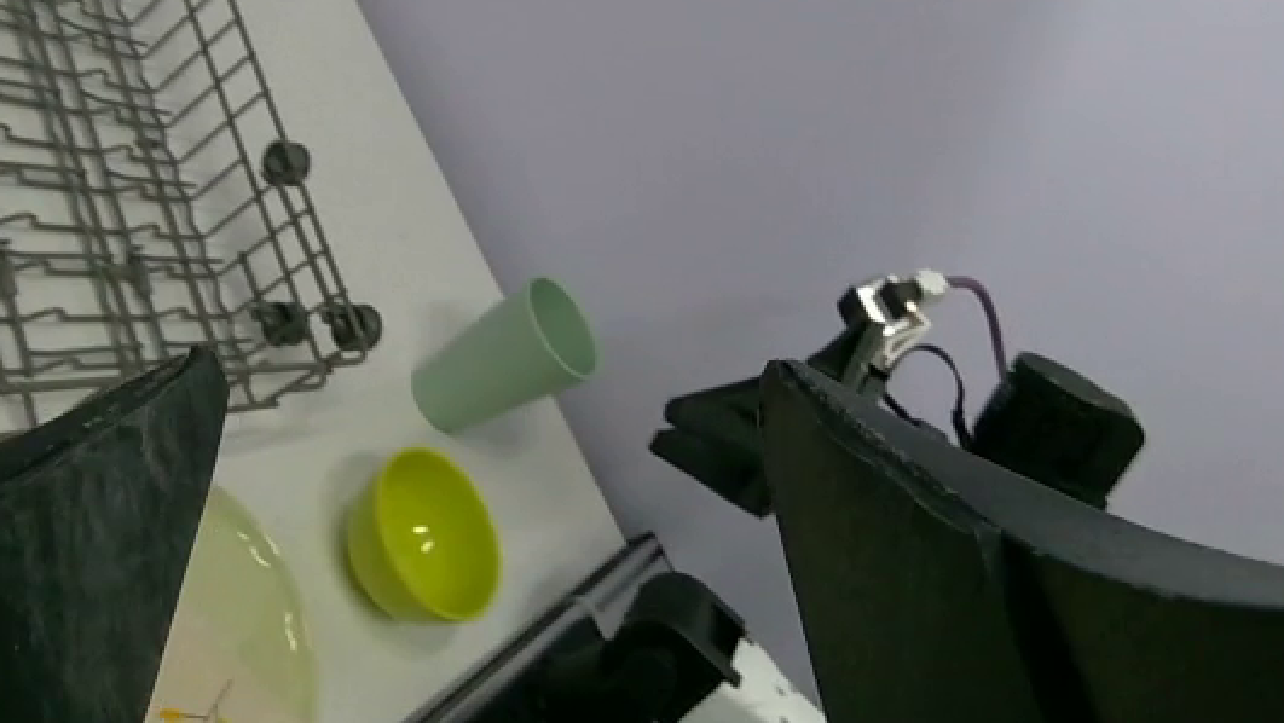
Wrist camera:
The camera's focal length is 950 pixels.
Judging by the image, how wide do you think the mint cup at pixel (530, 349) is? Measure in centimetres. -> 7.0 cm
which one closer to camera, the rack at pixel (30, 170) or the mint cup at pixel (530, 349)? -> the rack
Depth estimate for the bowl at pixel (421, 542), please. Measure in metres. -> 0.624 m
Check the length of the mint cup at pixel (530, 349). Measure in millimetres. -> 144 mm
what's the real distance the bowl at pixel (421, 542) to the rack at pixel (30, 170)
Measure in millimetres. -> 332 mm
